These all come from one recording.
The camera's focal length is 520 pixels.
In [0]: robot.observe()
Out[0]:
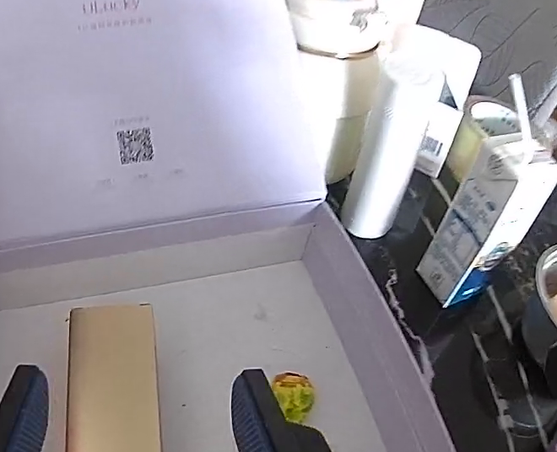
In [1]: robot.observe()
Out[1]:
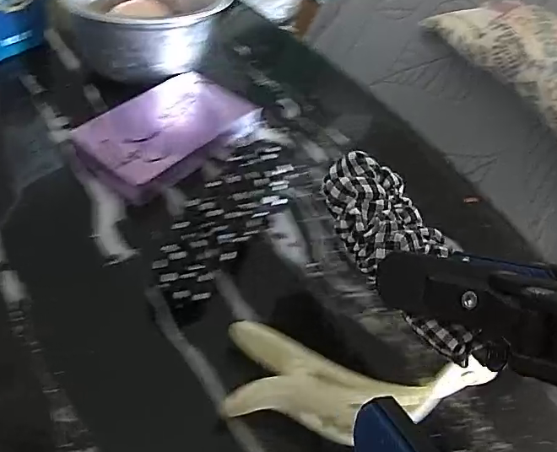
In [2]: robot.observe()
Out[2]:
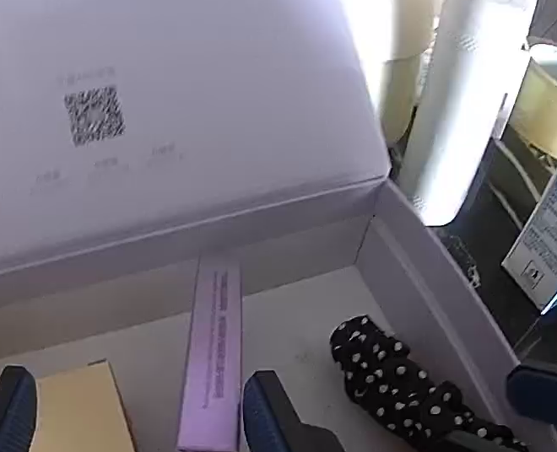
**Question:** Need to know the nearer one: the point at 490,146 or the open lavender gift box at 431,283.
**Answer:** The open lavender gift box at 431,283

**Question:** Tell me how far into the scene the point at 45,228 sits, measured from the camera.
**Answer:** Approximately 0.165 meters

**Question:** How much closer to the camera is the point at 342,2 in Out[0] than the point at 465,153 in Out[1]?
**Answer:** 0.139 meters

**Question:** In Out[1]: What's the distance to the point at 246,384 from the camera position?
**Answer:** Approximately 0.189 meters

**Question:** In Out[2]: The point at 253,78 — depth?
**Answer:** Approximately 0.192 meters

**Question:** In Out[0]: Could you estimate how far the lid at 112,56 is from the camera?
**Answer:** Approximately 0.279 meters

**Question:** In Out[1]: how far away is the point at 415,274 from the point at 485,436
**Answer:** Approximately 0.096 meters

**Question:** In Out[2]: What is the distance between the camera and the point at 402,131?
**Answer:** Approximately 0.290 meters

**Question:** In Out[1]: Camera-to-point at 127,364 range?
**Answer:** Approximately 0.181 meters

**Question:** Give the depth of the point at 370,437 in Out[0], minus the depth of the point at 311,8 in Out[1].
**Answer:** -1.454 meters

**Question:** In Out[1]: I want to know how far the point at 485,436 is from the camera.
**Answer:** Approximately 0.199 meters

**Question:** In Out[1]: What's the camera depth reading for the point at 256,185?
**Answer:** Approximately 0.229 meters

